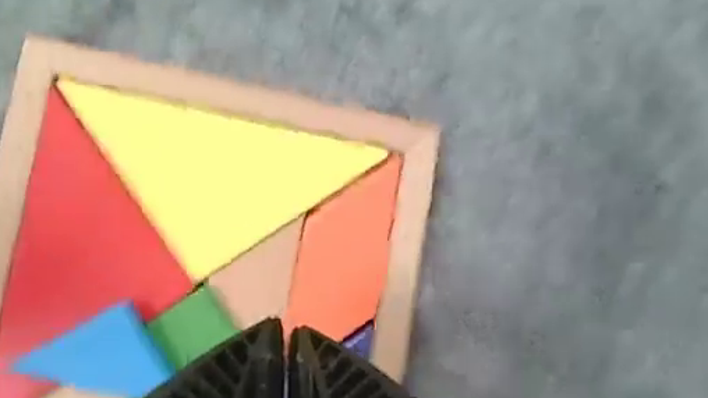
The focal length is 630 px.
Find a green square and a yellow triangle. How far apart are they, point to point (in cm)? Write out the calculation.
Green square: pixel (195, 324), depth ≈ 18.0 cm
Yellow triangle: pixel (216, 181), depth ≈ 18.4 cm
Difference in the image plane ≈ 4.2 cm
Depth difference = 18.4 − 18.0 = 0.4 cm
Distance = √(difference in the image plane² + depth difference²) = √(4.2² + 0.4²) = 4.2 cm
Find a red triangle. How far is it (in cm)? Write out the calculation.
Location: (89, 253)
Opposite edges: (11, 261), (180, 298)
Span in pixels = √((180 − 11)² + (298 − 261)²) = 173 px
Physical span ≈ 4.8 cm
Depth = focal length × physical span / span in pixels = 630 × 4.8 / 173 = 17.5 cm
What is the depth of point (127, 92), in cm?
18.3
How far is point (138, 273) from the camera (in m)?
0.180
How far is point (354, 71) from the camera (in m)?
0.201
